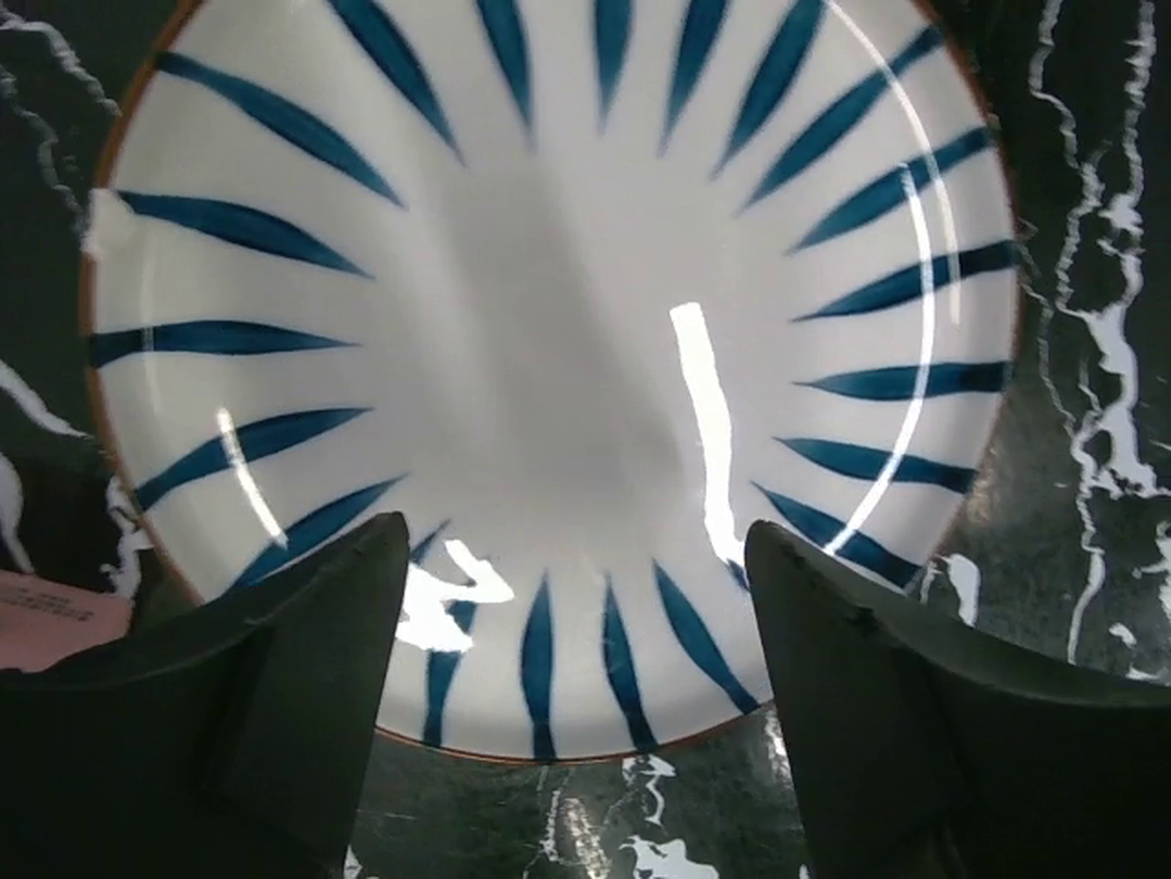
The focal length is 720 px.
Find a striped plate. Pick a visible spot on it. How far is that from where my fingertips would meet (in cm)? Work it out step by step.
Where the fingertips would meet: at (579, 539), depth: about 14.9 cm
Striped plate: at (551, 330), depth: about 16.4 cm
Ahead = object depth - fingertip depth = 16.4 - 14.9 = 1.5 cm
Right of the fingertips: about -0.6 cm
Down from the fingertips: about -4.6 cm
Total distance = sqrt(ahead^2 + right^2 + down^2) = sqrt(1.5^2 + (-0.6)^2 + (-4.6)^2) = 4.9 cm
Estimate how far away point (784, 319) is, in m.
0.17
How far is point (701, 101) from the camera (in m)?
0.15
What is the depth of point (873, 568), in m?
0.19
